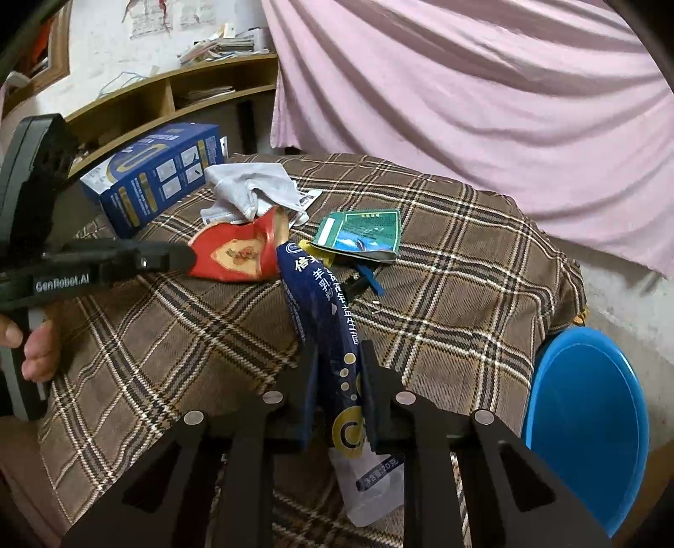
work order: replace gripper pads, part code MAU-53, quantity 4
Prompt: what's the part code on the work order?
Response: MAU-53

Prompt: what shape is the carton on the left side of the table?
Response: it's a rectangular box.

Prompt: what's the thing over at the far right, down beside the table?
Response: a blue plastic bucket or basin

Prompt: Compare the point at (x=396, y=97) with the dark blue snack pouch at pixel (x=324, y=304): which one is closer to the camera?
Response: the dark blue snack pouch at pixel (x=324, y=304)

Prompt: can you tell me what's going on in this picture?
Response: a black gripper is reaching over a table with a brown plaid cloth that has several packets and a carton on it, with pink fabric hanging behind.

